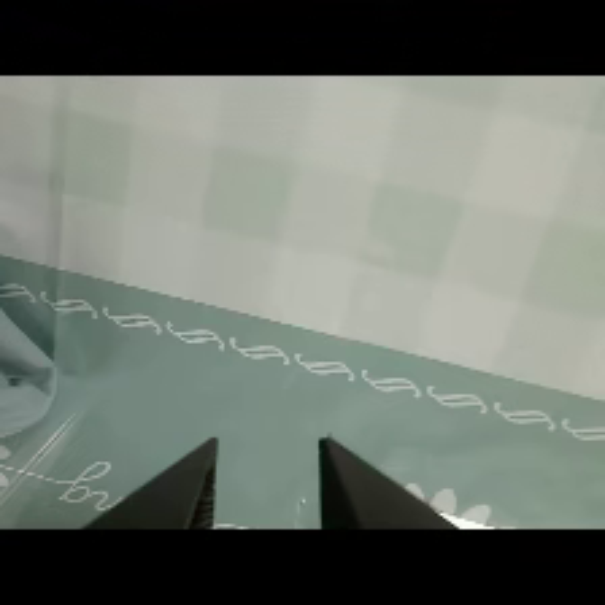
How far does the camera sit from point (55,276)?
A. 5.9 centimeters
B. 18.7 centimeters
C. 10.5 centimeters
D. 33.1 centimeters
D.

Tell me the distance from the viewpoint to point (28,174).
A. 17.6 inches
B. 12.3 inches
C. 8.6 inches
B.

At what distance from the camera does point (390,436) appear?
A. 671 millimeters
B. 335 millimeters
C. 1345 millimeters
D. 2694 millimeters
B.

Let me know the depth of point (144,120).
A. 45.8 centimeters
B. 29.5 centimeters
B.

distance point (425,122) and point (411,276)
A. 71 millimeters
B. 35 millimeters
A.

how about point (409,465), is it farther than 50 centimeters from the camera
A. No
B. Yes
A.

